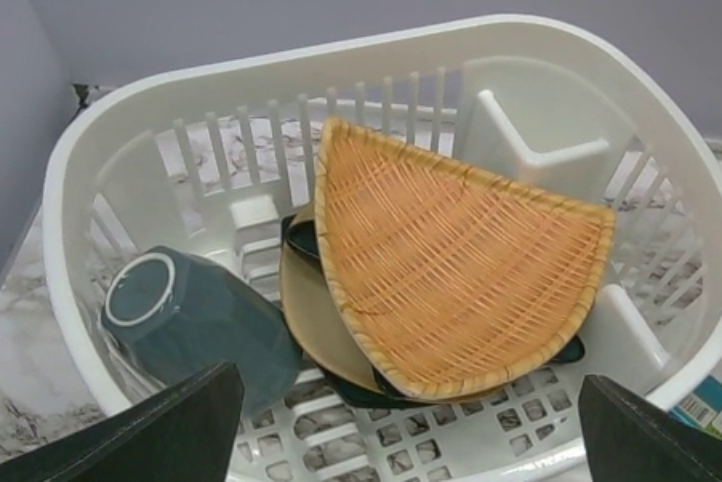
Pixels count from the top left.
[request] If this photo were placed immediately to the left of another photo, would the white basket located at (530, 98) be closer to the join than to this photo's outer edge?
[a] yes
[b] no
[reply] [a]
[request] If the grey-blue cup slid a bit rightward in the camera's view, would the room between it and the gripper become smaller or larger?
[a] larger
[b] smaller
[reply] [b]
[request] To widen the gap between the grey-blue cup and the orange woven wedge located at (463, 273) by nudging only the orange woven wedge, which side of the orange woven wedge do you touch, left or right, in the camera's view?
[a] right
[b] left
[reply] [b]
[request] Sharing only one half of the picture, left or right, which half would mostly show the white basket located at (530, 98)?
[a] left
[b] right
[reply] [b]
